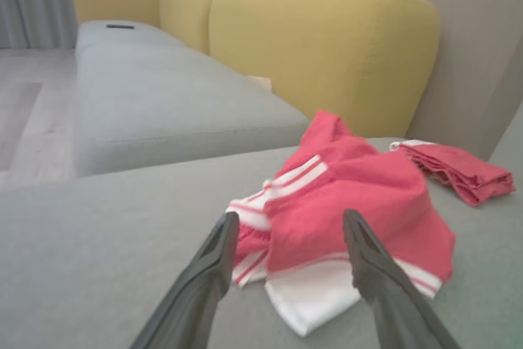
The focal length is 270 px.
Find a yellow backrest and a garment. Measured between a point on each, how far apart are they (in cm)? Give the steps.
Yellow backrest: at (339, 42), depth ≈ 67.3 cm
Garment: at (337, 177), depth ≈ 22.3 cm
Difference across the image ≈ 38.4 cm
Depth difference = 67.3 - 22.3 = 45.0 cm
Distance = √(difference across the image² + depth difference²) = √(38.4² + 45.0²) = 59.2 cm
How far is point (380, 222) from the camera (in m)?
0.197
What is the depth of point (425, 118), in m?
0.839
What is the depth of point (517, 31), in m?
0.607
